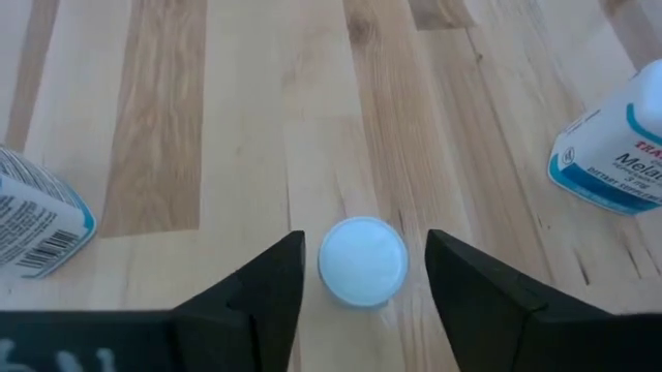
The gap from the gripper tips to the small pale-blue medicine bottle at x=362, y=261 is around 1.3 centimeters.
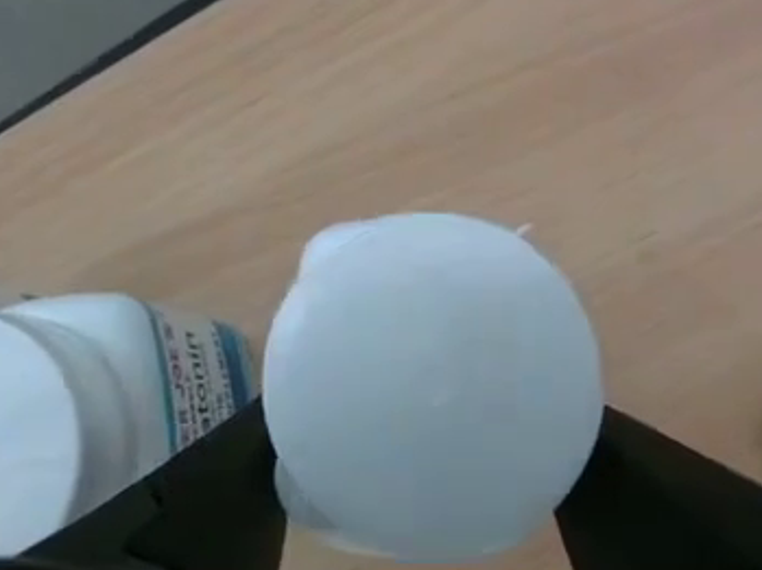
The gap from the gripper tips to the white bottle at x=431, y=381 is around 3.4 centimeters.
